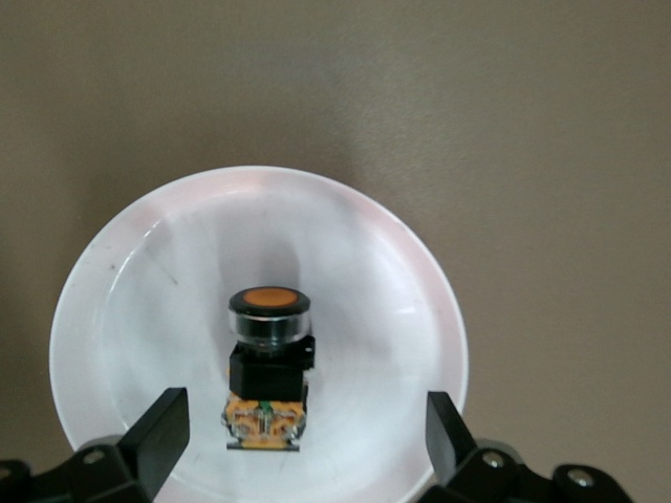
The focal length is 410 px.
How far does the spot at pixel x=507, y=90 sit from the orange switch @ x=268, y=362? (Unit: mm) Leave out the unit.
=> 159
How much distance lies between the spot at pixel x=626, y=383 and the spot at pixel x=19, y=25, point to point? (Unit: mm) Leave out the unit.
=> 328
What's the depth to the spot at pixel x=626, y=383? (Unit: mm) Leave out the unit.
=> 207
